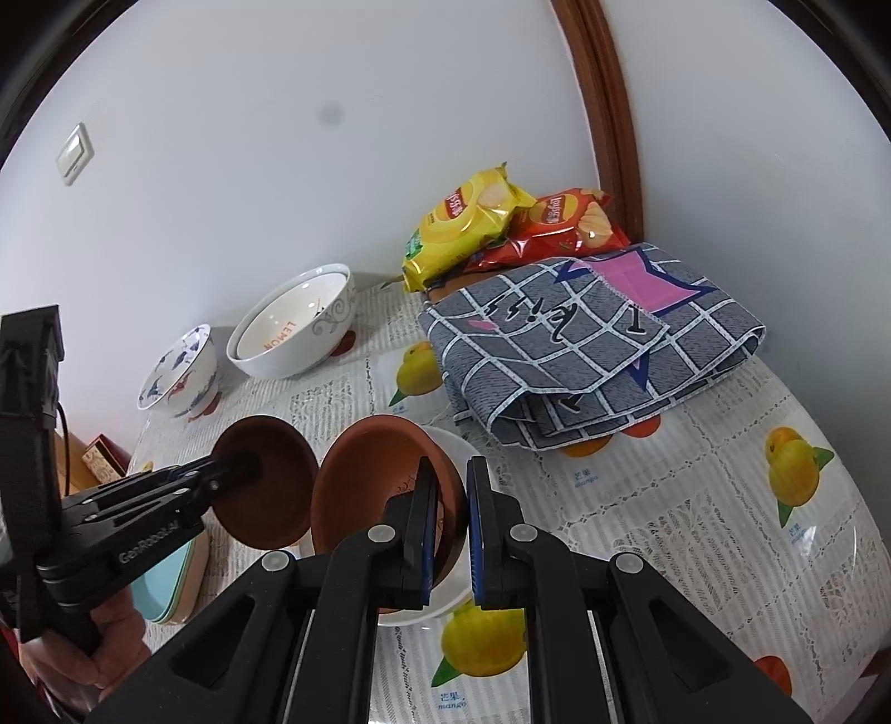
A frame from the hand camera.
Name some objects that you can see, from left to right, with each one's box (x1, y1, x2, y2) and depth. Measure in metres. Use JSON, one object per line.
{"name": "large white bowl", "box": [138, 324, 218, 418], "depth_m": 0.361}
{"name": "large white bowl", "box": [226, 264, 356, 379], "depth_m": 0.463}
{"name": "white plate", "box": [295, 425, 481, 627], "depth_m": 0.140}
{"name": "yellow chip bag", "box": [403, 164, 536, 291], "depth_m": 0.343}
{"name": "gray checkered cloth", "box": [419, 244, 765, 451], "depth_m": 0.256}
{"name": "red chip bag", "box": [464, 188, 630, 272], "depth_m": 0.330}

